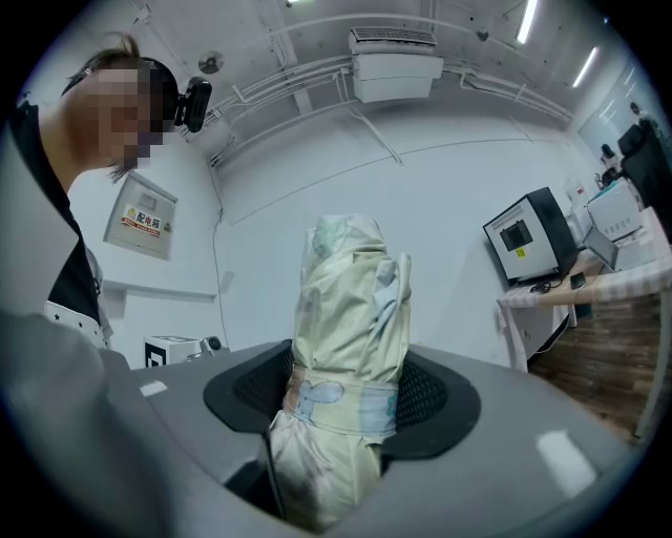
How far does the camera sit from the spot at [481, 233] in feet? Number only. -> 3.0
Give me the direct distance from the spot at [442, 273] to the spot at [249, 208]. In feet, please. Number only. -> 5.4
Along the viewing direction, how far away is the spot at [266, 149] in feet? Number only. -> 4.7
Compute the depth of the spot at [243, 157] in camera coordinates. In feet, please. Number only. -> 4.8
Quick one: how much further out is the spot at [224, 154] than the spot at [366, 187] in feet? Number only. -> 0.6
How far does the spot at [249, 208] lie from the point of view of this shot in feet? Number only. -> 4.3
